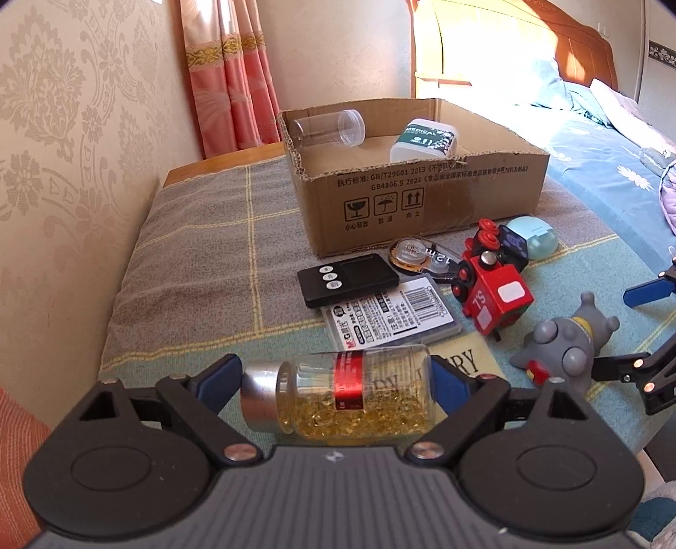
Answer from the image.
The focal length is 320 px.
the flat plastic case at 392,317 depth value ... 21 centimeters
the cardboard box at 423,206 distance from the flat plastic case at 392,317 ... 10 centimeters
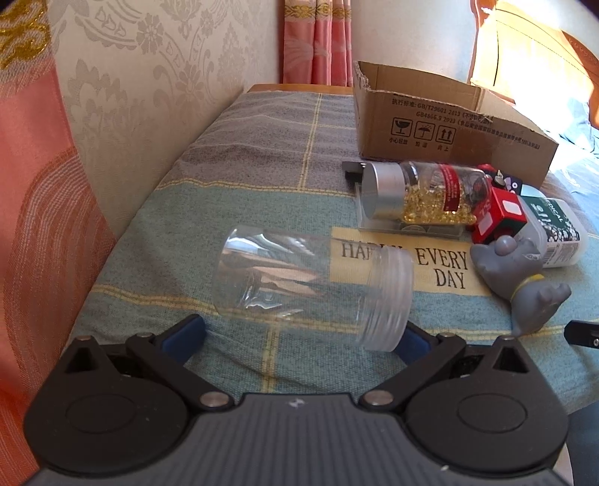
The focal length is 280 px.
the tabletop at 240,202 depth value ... 23 centimeters
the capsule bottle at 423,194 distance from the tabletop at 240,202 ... 14 centimeters
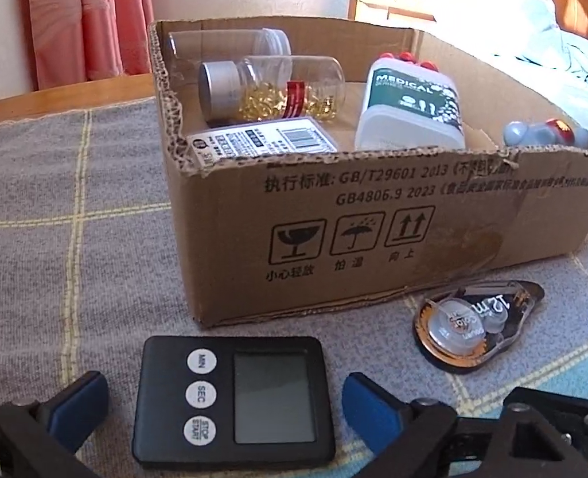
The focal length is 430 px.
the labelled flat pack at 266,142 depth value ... 23 centimeters
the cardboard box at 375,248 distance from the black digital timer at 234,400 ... 8 centimeters
